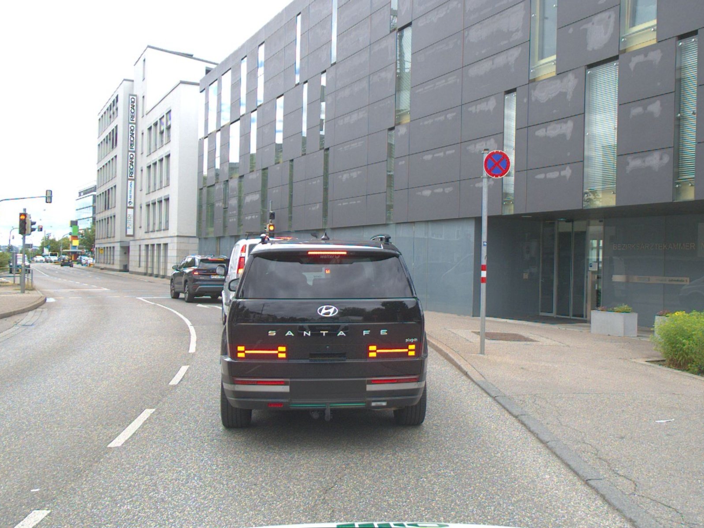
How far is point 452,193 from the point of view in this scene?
21.5 meters

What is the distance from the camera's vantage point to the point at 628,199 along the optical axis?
50.6ft

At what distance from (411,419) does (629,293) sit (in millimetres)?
14387

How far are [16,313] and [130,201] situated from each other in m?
53.7

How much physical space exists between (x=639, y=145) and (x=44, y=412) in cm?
1279

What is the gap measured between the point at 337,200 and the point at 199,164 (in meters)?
22.6

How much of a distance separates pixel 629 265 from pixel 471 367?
36.3ft

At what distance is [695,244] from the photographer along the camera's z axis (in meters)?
17.5

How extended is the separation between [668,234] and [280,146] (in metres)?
21.5

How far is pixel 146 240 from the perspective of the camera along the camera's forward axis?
6659cm

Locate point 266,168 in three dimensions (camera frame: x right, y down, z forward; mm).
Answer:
(-4445, -4732, 37098)

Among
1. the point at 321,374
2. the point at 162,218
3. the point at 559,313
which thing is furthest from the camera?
the point at 162,218

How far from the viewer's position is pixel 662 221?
18267 millimetres

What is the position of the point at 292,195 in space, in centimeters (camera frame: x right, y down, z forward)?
(-283, -309, 3369)

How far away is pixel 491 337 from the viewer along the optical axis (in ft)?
44.3

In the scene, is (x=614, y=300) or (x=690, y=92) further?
(x=614, y=300)

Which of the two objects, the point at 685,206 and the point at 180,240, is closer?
the point at 685,206

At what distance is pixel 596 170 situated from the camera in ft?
54.2

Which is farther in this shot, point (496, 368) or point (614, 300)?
point (614, 300)

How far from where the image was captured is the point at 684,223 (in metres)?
17.8

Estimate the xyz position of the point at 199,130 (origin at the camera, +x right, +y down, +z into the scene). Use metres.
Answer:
(-11.89, -9.99, 55.59)

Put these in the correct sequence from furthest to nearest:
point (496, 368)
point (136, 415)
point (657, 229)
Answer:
1. point (657, 229)
2. point (496, 368)
3. point (136, 415)

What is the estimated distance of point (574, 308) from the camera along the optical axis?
22.3 m
